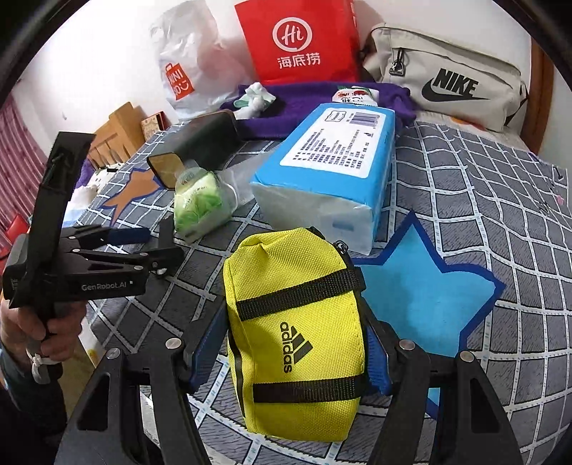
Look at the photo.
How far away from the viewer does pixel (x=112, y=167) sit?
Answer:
It's about 100.0 centimetres away.
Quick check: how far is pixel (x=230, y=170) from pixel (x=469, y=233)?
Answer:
Close to 26.3 centimetres.
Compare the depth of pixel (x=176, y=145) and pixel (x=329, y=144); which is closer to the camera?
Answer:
It looks like pixel (x=329, y=144) is nearer.
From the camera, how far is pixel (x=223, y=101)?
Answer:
The depth is 42.7 centimetres.
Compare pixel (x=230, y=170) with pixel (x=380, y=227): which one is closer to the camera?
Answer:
It's pixel (x=380, y=227).
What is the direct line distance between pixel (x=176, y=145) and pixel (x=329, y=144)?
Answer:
About 18.7 centimetres.
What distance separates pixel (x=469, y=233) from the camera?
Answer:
Roughly 13.8 centimetres from the viewpoint.
